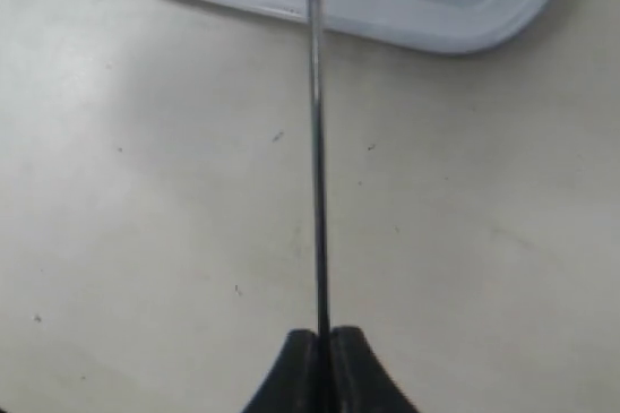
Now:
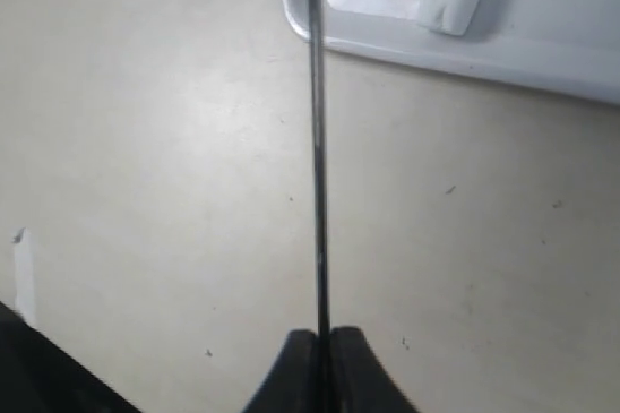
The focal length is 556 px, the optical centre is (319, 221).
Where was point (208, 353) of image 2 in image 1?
[37, 318]
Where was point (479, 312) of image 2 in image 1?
[305, 254]
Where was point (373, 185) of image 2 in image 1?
[204, 132]
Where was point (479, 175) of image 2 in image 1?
[303, 121]
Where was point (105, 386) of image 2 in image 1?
out of view
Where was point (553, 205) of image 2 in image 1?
[369, 148]
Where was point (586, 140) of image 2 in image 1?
[397, 85]
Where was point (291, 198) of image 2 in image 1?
[121, 148]
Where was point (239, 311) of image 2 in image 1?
[68, 271]
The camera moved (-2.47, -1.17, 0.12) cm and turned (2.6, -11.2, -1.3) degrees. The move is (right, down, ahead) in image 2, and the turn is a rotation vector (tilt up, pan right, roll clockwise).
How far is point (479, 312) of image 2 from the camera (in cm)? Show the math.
Same point in image 1: (305, 254)
Lens distortion: small
Without the rotation = (305, 254) rotated by (-2.6, 11.2, 1.3) degrees = (414, 281)
Shift in x = 414 - 479 = -65 px
Pixels from centre = 414 - 319 = 95 px
Depth = (focal length × move right - pixels from centre × move ahead) / shift = (556 × (-2.47) - 95 × 0.12) / (-65) = (-1373.32 - 11.4) / (-65) = -1384.72 / (-65) = 21.3 cm
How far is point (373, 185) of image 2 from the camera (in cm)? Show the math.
Same point in image 1: (204, 132)
Lens distortion: small
Without the rotation = (204, 132) rotated by (-2.6, 11.2, 1.3) degrees = (316, 158)
Shift in x = 316 - 373 = -57 px
Pixels from centre = 316 - 319 = -3 px
Depth = (focal length × move right - pixels from centre × move ahead) / shift = (556 × (-2.47) - (-3) × 0.12) / (-57) = (-1373.32 - (-0.36)) / (-57) = -1372.96 / (-57) = 24.1 cm
